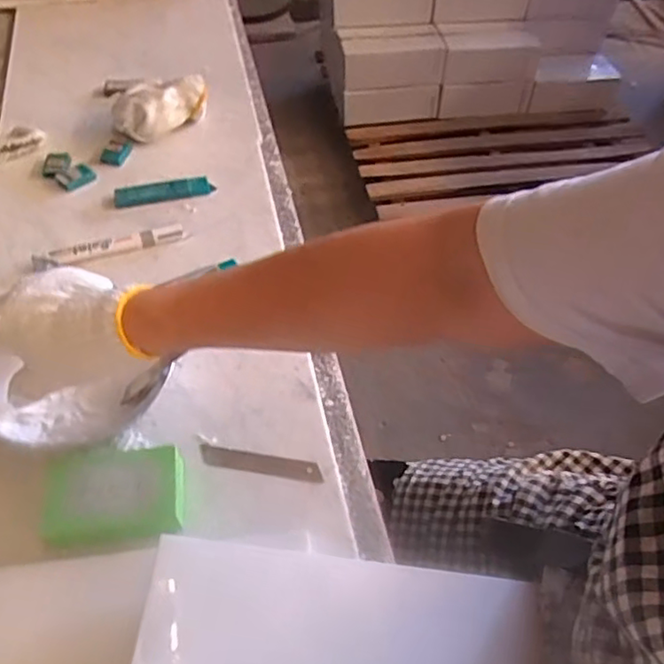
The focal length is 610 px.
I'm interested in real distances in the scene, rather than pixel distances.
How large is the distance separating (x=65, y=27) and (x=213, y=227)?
0.483 metres

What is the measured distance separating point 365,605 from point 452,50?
1898 millimetres

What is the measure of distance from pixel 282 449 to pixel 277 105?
1931 millimetres

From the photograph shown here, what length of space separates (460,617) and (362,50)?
1.813 m

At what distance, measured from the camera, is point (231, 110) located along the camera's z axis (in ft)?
2.675

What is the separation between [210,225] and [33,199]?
0.190 meters

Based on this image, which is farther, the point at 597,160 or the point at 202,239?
the point at 597,160

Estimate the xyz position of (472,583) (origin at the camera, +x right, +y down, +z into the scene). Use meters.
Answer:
(0.102, 0.182, 0.414)

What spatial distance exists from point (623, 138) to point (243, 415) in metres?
1.935

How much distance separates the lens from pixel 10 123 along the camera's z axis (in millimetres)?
770

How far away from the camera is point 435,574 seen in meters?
0.415

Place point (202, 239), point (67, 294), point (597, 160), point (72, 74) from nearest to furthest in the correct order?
point (67, 294)
point (202, 239)
point (72, 74)
point (597, 160)

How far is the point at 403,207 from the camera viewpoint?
1795 mm

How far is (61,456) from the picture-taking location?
0.444 metres

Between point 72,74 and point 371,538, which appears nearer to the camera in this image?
point 371,538

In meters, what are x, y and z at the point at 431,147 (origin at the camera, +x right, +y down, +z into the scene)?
(0.310, -0.548, 1.949)

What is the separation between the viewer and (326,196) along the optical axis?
183.1 centimetres

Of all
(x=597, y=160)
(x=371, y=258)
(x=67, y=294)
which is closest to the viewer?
(x=371, y=258)

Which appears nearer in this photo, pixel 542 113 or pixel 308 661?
pixel 308 661

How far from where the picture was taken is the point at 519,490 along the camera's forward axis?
0.517m

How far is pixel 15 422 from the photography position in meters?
0.468

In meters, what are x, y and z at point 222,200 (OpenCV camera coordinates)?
(-0.115, -0.136, 0.695)

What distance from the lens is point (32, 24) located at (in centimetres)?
93.8
